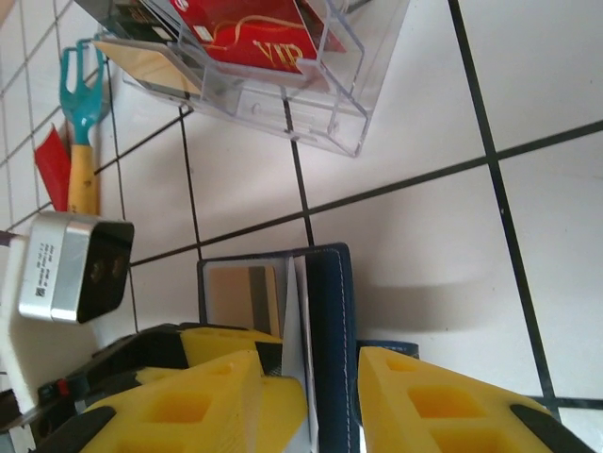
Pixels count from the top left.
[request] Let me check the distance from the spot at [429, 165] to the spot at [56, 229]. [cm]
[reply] 16.0 cm
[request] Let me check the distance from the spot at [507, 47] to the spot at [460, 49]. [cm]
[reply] 1.9 cm
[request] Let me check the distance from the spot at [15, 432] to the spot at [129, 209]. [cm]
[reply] 23.2 cm
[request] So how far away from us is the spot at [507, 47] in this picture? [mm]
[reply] 154 mm
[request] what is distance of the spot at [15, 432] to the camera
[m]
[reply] 0.123 m
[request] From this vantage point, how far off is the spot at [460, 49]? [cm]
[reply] 16.5 cm
